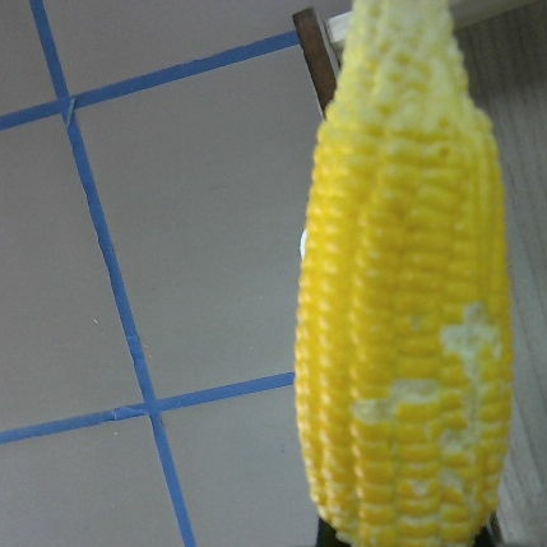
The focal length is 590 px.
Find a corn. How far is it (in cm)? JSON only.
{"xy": [403, 358], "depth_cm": 11.4}
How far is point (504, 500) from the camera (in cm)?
33.1
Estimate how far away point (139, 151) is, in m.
0.447
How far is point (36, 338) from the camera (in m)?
0.478
